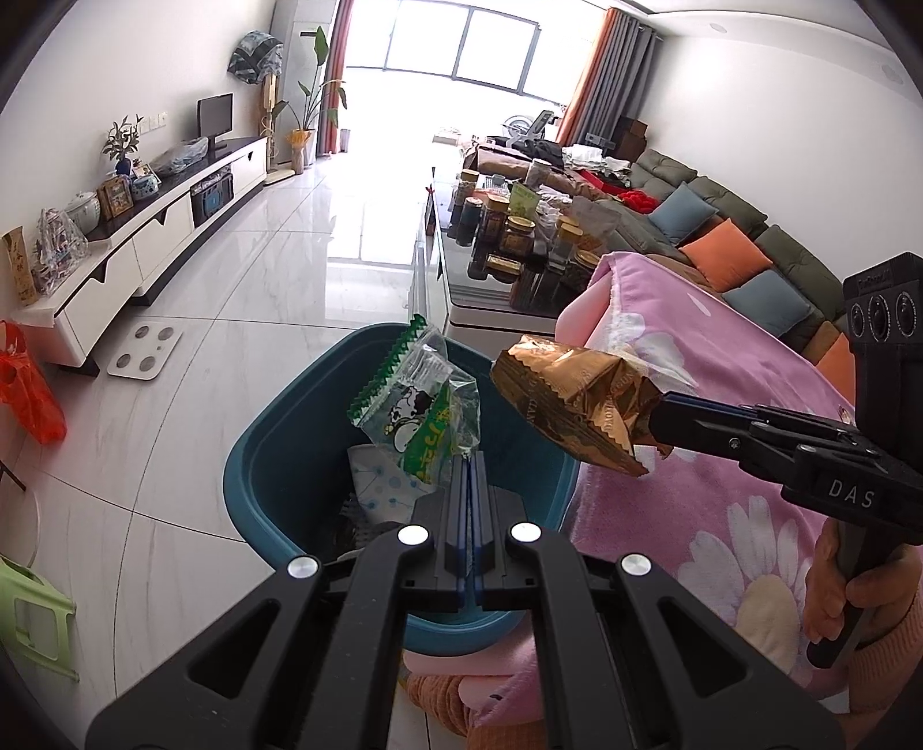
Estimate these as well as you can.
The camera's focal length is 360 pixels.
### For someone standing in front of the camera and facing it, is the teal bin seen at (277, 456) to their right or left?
Right.

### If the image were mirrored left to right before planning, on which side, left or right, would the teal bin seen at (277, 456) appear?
Right.

